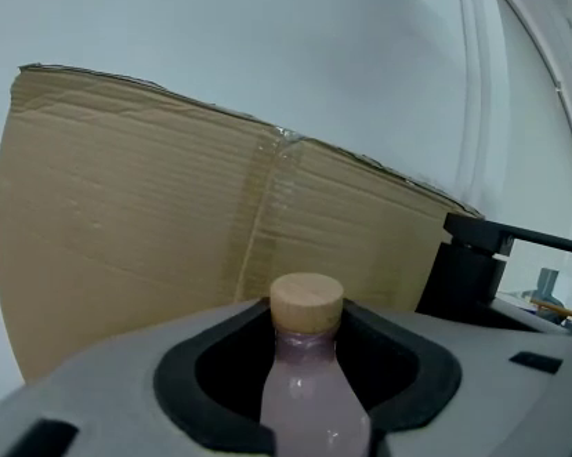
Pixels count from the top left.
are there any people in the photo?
no, there's nobody in view.

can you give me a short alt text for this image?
gripper holding a pinkish bottle in front of cardboard

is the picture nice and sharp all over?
no, it looks a bit soft and blurry, especially along the bottom.

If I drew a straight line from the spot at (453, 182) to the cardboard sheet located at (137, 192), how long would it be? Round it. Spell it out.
thirty-nine centimetres

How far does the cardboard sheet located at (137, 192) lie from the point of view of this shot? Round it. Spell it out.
fifteen centimetres

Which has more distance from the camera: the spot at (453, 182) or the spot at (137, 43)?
the spot at (453, 182)

